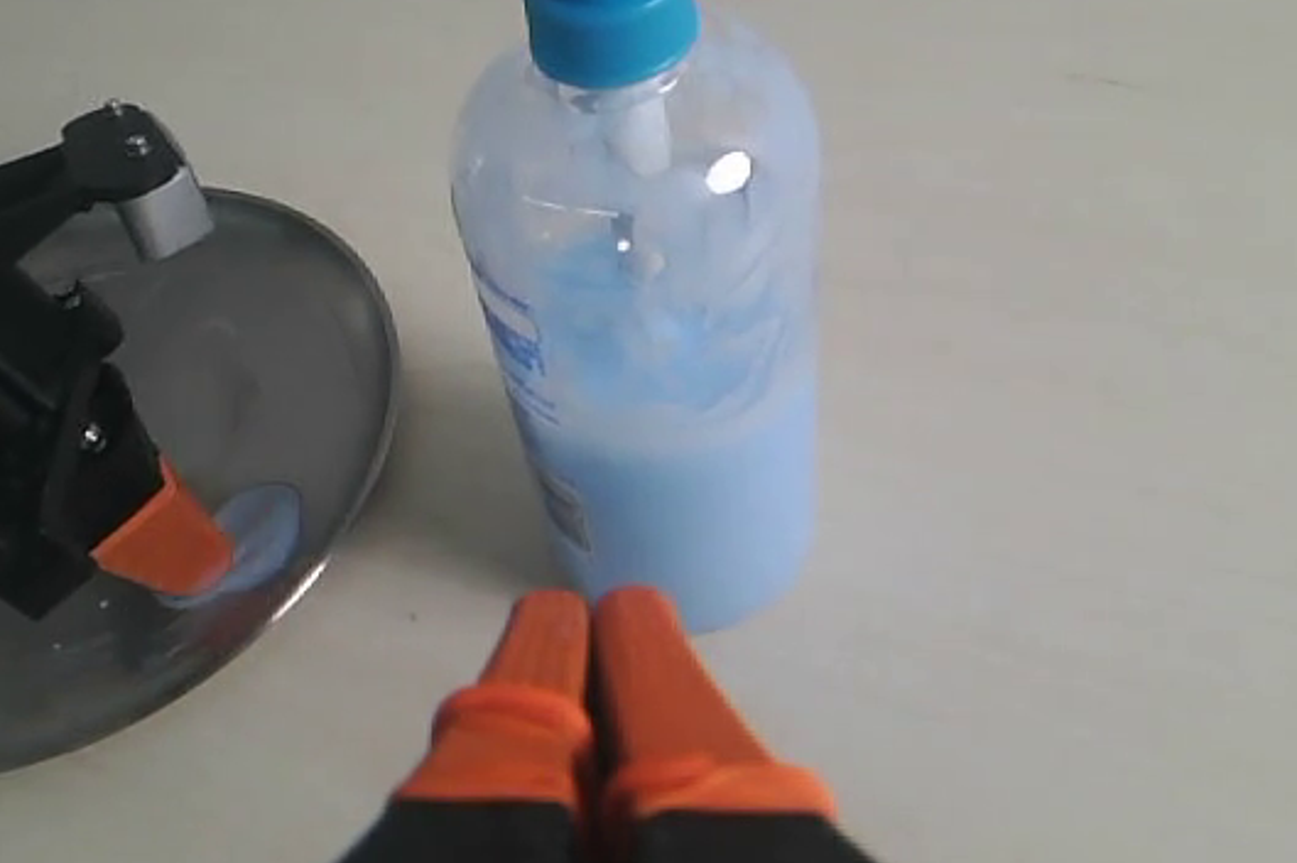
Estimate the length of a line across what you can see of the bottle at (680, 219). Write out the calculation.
True span ≈ 8.2 cm
Opposite edges: (457, 219), (817, 219)
Span in pixels = 817 - 457 = 360 px
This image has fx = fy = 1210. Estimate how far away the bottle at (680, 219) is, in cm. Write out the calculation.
Depth = focal length · true span / span in pixels = 1210 · 8.2 / 360 = 27.6 cm
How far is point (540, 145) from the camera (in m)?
0.26
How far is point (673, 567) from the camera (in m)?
0.35
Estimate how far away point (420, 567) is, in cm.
41.4
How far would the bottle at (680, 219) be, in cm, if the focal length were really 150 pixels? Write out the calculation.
Depth = focal length · true span / span in pixels = 150 · 8.2 / 360 = 3.4 cm
